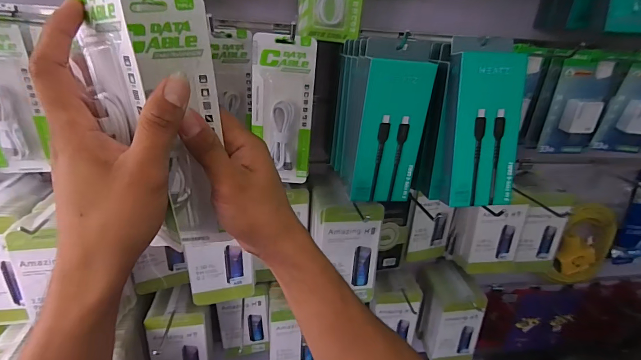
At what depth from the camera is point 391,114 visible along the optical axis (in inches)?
14.45

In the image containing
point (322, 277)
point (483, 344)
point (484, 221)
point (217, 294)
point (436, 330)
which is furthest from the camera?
point (483, 344)

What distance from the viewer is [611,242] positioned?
74.3 centimetres

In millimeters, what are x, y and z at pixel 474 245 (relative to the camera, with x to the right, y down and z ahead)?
(269, 114, 616)

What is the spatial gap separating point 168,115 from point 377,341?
0.25m

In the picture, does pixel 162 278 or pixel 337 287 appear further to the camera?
pixel 162 278

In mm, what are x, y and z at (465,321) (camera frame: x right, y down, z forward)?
(272, 264, 662)

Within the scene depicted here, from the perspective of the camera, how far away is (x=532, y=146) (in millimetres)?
542

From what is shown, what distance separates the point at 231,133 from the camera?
28.6 cm

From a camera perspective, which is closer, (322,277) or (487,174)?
(322,277)

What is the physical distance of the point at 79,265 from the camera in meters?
0.21

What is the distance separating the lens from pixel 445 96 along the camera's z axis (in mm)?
369

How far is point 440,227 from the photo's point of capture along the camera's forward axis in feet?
2.15

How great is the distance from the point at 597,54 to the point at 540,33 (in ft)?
0.31

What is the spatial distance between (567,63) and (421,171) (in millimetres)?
262

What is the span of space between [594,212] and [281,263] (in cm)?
70.7

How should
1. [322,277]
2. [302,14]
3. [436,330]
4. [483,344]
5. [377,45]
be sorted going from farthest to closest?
[483,344] → [436,330] → [302,14] → [377,45] → [322,277]

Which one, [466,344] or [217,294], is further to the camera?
[466,344]

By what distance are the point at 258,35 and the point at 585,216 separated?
0.70m

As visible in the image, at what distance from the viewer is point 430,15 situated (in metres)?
0.53

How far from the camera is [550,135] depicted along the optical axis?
516 millimetres

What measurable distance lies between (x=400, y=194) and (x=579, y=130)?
0.30 metres

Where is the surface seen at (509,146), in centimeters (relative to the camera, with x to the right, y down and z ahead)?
(19.4, -3.4, 36.5)
